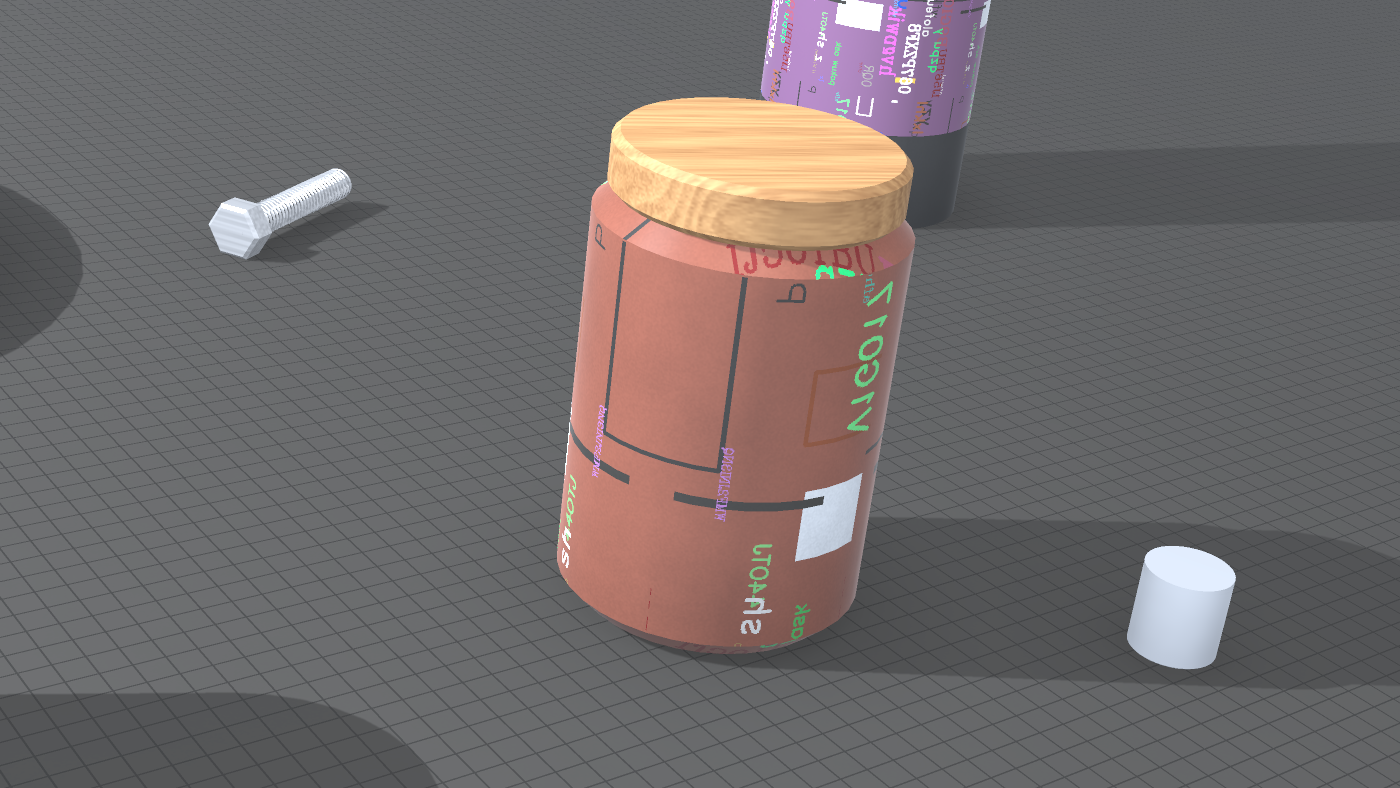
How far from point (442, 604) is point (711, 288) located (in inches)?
4.68

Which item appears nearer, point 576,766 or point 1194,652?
point 576,766

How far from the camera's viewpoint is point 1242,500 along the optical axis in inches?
25.71

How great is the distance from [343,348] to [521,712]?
215 millimetres

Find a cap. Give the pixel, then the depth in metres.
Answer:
[1180, 607], 0.547 metres

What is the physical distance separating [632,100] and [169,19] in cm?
23.2

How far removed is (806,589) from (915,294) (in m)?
0.276

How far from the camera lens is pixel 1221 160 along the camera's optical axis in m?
0.992

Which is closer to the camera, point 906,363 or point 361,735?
point 361,735

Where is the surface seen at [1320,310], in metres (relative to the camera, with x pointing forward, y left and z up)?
(0.819, -0.245, 0.033)

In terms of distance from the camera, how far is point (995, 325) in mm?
764

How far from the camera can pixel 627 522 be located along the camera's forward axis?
0.520m

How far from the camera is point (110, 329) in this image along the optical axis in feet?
2.203

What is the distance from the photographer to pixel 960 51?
0.826 metres

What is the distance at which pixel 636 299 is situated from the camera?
49.8cm

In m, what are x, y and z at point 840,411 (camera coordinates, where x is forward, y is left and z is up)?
(0.508, -0.034, -0.004)

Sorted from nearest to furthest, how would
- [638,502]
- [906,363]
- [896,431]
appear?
1. [638,502]
2. [896,431]
3. [906,363]

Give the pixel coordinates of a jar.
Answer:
(733, 371)

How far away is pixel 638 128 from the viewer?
1.676 feet
